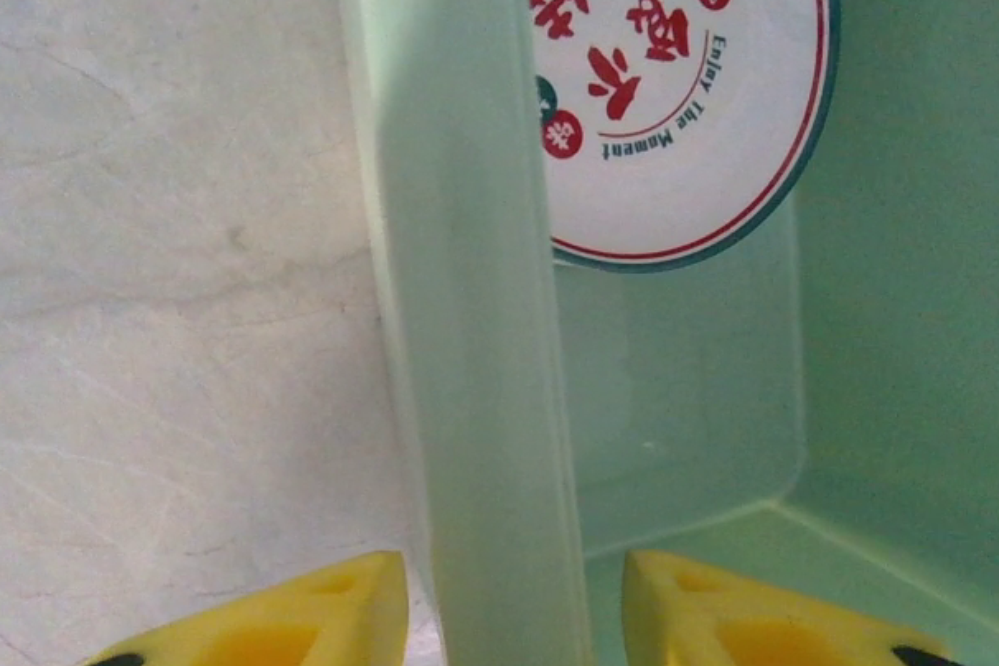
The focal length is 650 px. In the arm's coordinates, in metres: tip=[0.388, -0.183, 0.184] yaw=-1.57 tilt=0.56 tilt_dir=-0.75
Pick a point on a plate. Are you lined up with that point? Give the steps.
Plate: at (686, 56)
Where the gripper would land: (339, 414)
Gap right in the picture ~ 0.120 m
Gap up in the picture ~ 0.131 m
Picture right, in the arm's axes = (cos(yaw), sin(yaw)) = (cos(-1.57), sin(-1.57)) = (0.001, -1.000)
Picture up, in the arm's axes = (-sin(yaw), cos(yaw)) = (1.000, 0.001)
Move = gap right * picture right + gap up * picture up = 0.120 * (0.001, -1.000) + 0.131 * (1.000, 0.001) = (0.131, -0.120) m
Target = tip + move = (0.388, -0.183) + (0.131, -0.120) = (0.519, -0.303) m
Length of the move = sqrt(0.131**2 + (-0.120)**2) = 0.178 m
Lined up (within 0.02 m)? 0.178 >= 0.02, so no
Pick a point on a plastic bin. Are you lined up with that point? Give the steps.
Plastic bin: at (806, 411)
Where the gripper would land: (339, 414)
Gap right in the picture ~ 0.221 m
Gap up in the picture ~ -0.012 m
Picture right, in the arm's axes = (cos(yaw), sin(yaw)) = (cos(-1.57), sin(-1.57)) = (0.001, -1.000)
Picture up, in the arm's axes = (-sin(yaw), cos(yaw)) = (1.000, 0.001)
Move = gap right * picture right + gap up * picture up = 0.221 * (0.001, -1.000) + (-0.012) * (1.000, 0.001) = (-0.012, -0.221) m
Target = tip + move = (0.388, -0.183) + (-0.012, -0.221) = (0.376, -0.404) m
Length of the move = sqrt((-0.012)**2 + (-0.221)**2) = 0.221 m
Lined up (within 0.02 m)? 0.221 >= 0.02, so no
